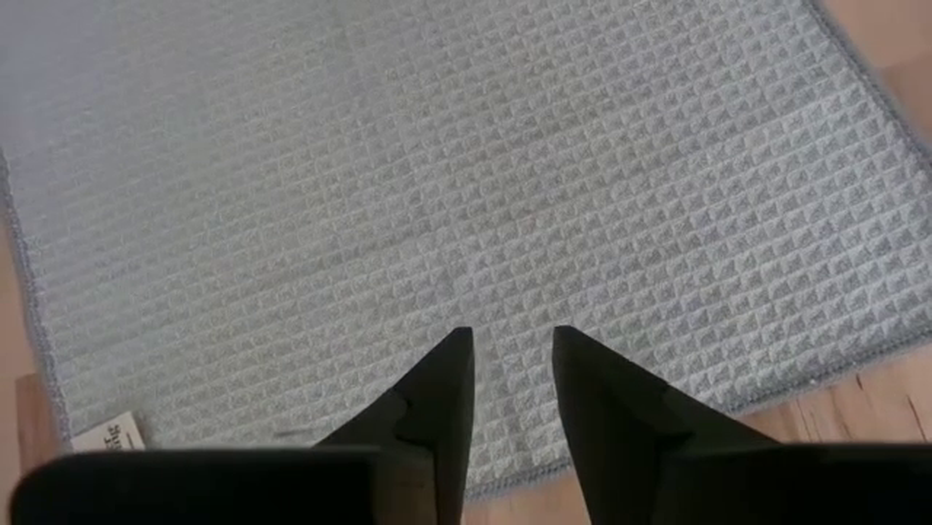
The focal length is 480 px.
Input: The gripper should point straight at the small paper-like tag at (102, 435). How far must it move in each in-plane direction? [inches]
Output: 6.3 left; 3.0 down
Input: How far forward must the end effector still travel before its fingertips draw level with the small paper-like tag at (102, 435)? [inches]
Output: 2.3
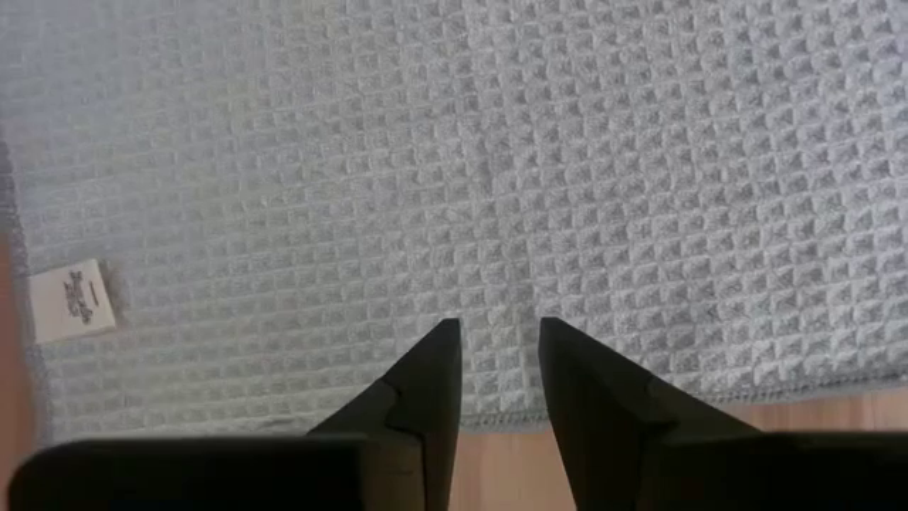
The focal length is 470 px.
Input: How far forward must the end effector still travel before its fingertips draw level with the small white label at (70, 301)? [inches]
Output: 2.0
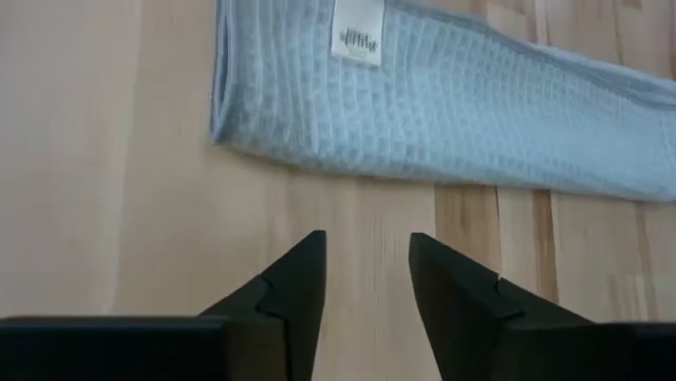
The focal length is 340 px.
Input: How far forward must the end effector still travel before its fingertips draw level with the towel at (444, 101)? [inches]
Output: 3.1
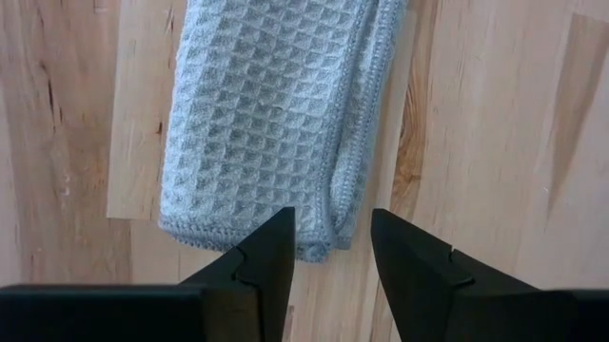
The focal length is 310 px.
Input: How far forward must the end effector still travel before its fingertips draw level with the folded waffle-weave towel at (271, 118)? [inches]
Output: 1.3
